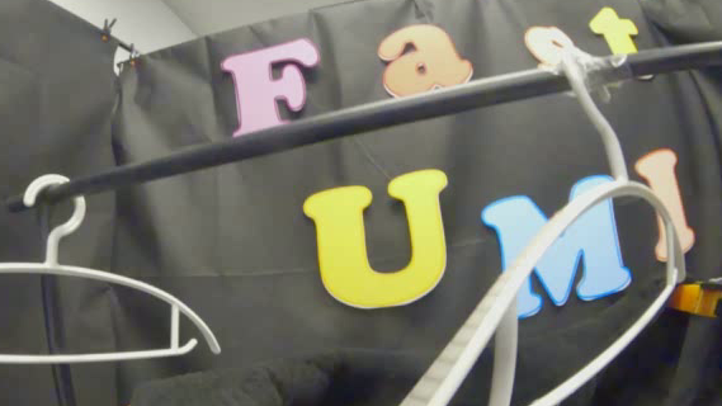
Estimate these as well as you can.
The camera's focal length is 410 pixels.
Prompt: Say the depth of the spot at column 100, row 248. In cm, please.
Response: 83.2 cm

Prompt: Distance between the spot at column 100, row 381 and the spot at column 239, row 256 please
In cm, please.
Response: 45.3 cm

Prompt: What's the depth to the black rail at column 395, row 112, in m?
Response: 0.245 m

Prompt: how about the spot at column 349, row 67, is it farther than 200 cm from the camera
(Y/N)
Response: N

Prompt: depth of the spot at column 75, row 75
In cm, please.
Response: 90.7 cm

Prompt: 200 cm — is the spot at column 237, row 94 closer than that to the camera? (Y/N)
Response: Y

